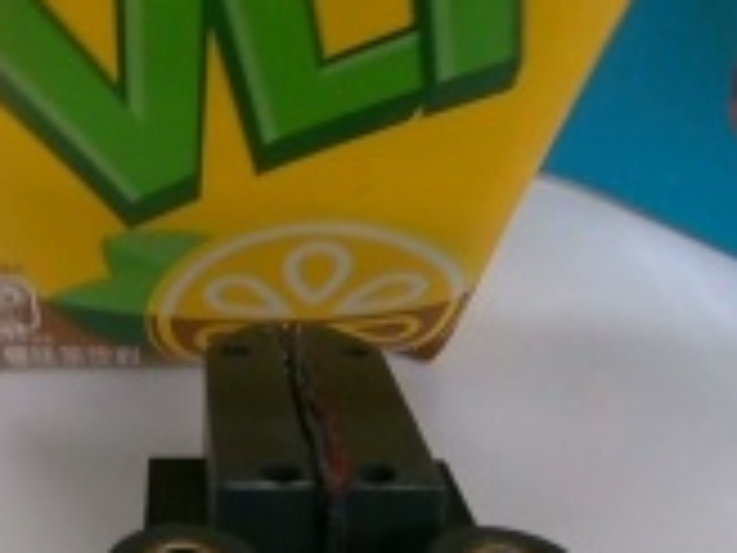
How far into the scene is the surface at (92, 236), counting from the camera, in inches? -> 3.8 in.
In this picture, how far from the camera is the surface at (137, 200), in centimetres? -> 9.7 cm.
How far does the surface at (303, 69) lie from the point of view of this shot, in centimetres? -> 8.7 cm.
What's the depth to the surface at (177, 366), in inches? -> 4.9 in.
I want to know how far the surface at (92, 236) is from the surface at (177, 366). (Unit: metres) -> 0.030 m.
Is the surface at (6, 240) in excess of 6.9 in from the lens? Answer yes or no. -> No.
